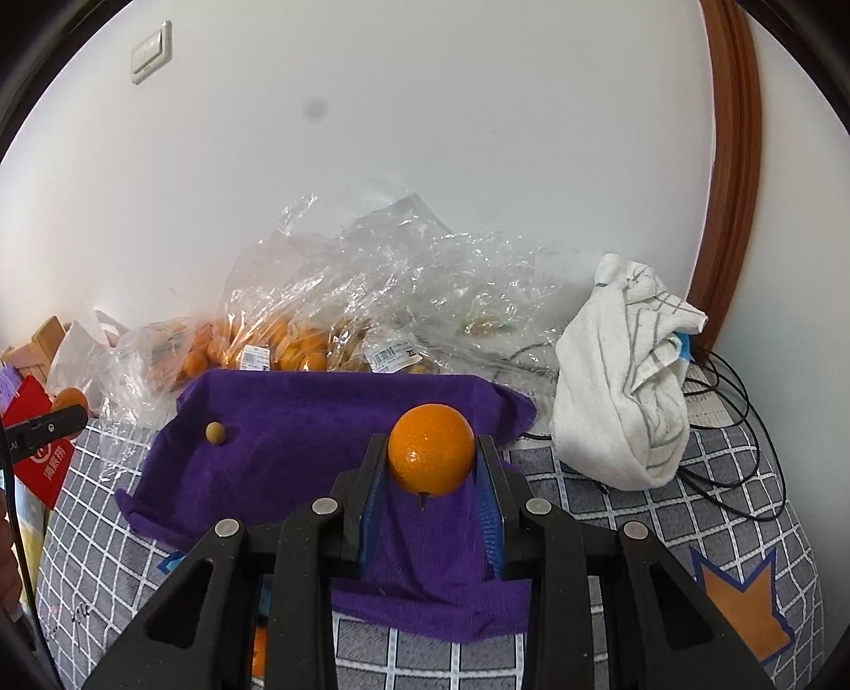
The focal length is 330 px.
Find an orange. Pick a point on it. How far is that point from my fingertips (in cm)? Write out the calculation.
Where the fingertips would meet: pixel (434, 452), depth ≈ 12.9 cm
Orange: pixel (432, 441), depth ≈ 10.3 cm
Ahead = object depth - fingertip depth = 10.3 - 12.9 = -2.6 cm
Right of the fingertips ≈ -0.1 cm
Down from the fingertips ≈ -1.1 cm
Straight-line distance = √(ahead² + right² + down²) = √((-2.6)² + (-0.1)² + (-1.1)²) = 2.8 cm
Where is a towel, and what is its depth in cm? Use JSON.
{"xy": [296, 427], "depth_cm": 31.0}
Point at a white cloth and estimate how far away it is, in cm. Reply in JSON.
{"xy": [621, 427], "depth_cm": 20.9}
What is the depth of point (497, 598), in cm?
15.2
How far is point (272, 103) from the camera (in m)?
0.27
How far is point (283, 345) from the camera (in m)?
0.37
